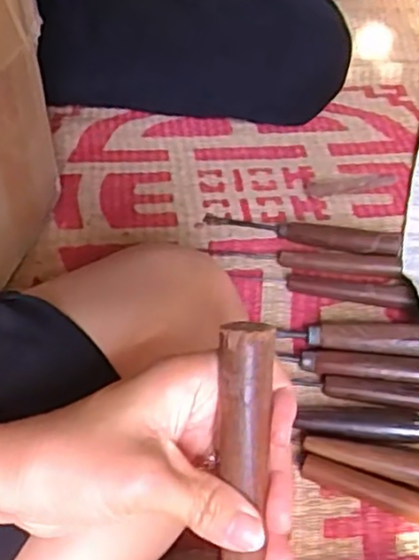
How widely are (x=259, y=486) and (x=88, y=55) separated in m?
0.553

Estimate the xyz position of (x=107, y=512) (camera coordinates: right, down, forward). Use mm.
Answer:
(-39, 89, 250)

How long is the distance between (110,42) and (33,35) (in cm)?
15.9

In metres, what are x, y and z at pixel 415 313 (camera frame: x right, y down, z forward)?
(0.163, 0.027, 0.504)

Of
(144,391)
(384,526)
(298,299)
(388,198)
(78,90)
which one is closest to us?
(144,391)

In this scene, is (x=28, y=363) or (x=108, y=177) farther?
(x=108, y=177)

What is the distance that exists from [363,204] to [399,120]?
15.0cm

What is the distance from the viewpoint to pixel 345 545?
0.394m

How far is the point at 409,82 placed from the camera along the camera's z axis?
2.422 ft

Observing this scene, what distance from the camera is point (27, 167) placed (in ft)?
1.834

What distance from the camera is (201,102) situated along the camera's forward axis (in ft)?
2.310

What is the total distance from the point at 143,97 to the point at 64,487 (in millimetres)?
542

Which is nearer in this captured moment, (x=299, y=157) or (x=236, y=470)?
(x=236, y=470)

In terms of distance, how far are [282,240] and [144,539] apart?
1.026 feet

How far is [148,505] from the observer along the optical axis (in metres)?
0.249

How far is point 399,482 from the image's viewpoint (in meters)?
0.405

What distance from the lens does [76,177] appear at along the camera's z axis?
25.54 inches

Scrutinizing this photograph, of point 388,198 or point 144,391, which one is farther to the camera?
point 388,198

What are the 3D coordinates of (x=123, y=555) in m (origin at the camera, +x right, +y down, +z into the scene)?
(-0.042, 0.133, 0.317)

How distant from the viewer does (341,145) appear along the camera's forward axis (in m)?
0.669

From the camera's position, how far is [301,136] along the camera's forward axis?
679mm

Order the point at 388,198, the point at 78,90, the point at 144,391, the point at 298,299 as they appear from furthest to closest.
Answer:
the point at 78,90, the point at 388,198, the point at 298,299, the point at 144,391

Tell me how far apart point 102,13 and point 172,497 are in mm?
553
